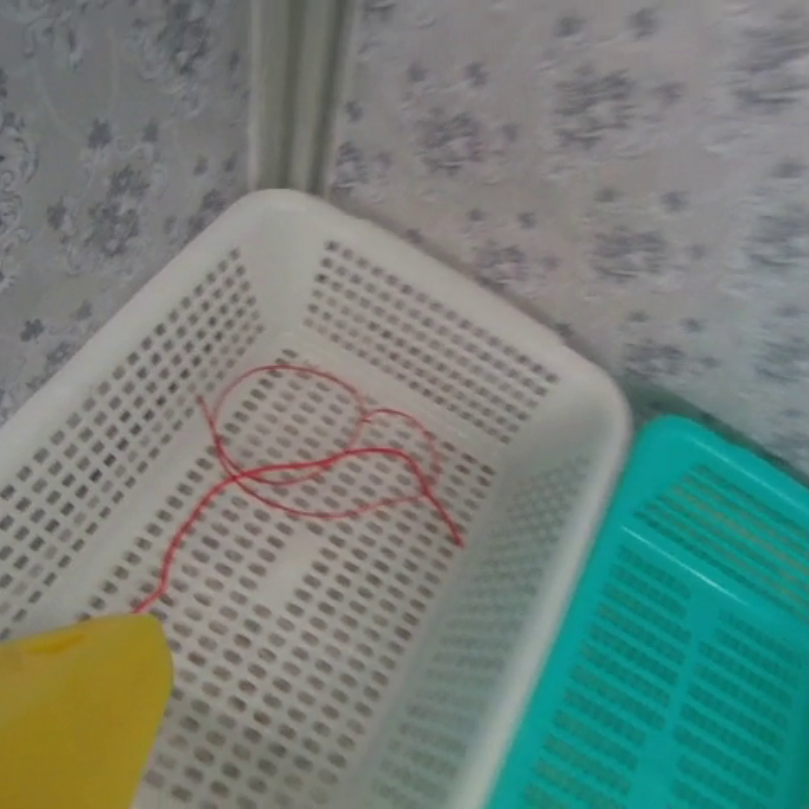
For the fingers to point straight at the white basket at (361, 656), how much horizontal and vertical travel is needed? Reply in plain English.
The end effector points straight at the white basket at (361, 656) after shifting 3.1 inches to the left and 9.1 inches down.
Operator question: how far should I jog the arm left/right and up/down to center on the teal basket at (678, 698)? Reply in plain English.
Aligning the claw with the teal basket at (678, 698) in the gripper's own frame takes 4.9 inches to the right and 11.8 inches down.
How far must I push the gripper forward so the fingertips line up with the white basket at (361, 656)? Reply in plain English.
In the pointing direction, the distance still to close between the jaws and the white basket at (361, 656) is 8.6 inches.
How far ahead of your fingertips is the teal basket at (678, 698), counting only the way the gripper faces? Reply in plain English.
Along the gripper's pointing direction, the teal basket at (678, 698) lies ahead of the fingertips by 9.8 inches.
